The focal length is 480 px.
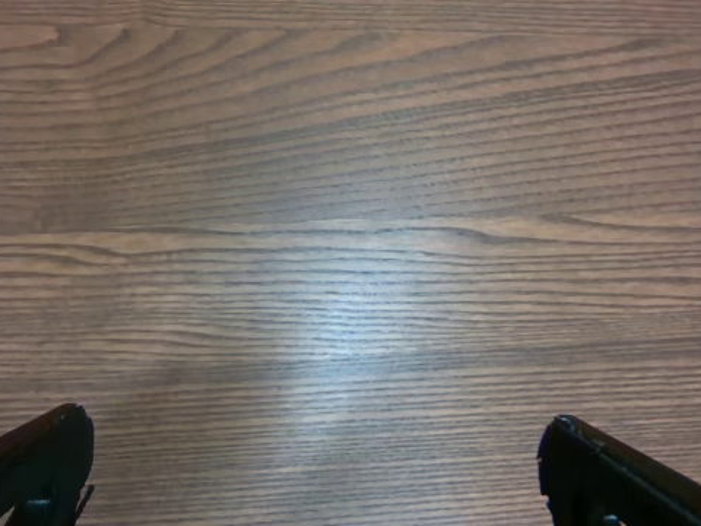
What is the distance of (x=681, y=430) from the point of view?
26.2 cm

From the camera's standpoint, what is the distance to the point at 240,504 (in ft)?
0.711

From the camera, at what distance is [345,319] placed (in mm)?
245

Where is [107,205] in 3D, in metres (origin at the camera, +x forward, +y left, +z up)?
(0.238, 0.126, 0.030)

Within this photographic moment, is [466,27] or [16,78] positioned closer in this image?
[16,78]

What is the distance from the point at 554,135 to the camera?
11.49 inches

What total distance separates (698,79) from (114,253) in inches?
14.71

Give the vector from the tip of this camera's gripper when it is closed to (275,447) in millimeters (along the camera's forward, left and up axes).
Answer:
(130, 29, -55)

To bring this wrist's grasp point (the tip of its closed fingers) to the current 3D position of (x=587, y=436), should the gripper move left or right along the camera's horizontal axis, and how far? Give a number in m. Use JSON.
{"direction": "right", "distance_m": 0.048}

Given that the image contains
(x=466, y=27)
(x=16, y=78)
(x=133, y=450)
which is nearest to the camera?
(x=133, y=450)

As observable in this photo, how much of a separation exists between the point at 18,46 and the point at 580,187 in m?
0.330

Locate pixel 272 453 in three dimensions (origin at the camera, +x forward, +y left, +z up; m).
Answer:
(0.224, 0.038, -0.091)

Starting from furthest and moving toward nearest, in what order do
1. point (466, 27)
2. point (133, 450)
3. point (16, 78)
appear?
point (466, 27), point (16, 78), point (133, 450)

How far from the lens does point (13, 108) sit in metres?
0.241

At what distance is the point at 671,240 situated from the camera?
288 mm

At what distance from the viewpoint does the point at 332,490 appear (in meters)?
0.225

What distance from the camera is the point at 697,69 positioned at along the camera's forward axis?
1.056 ft

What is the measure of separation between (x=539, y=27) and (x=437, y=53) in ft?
0.241

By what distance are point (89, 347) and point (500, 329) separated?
0.686 feet

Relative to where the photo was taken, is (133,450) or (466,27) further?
(466,27)

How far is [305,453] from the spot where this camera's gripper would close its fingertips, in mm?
145

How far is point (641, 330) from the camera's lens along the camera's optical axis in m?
0.272

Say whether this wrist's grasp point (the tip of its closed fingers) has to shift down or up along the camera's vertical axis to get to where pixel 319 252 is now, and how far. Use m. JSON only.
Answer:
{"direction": "up", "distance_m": 0.040}

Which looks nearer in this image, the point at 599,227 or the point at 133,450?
the point at 133,450

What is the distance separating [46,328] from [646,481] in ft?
0.793

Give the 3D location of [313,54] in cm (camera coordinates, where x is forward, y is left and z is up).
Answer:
(27.8, 2.2, 12.2)

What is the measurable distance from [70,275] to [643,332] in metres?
0.306
